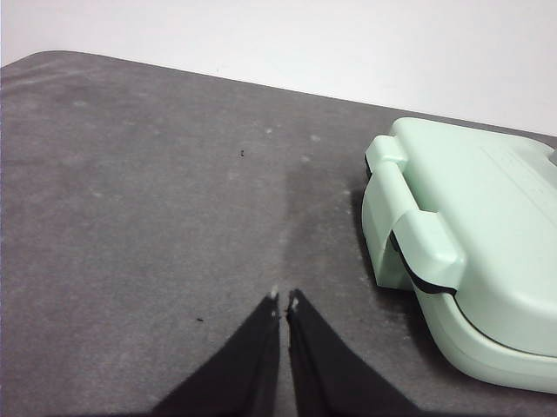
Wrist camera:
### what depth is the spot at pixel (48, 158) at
14.7 in.

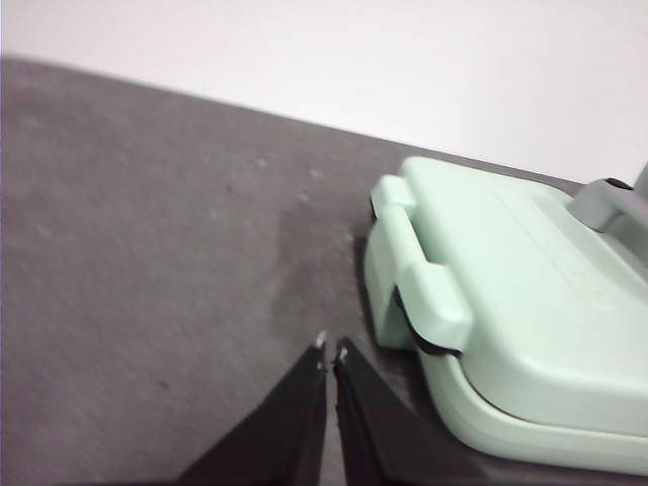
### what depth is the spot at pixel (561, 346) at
8.5 in.

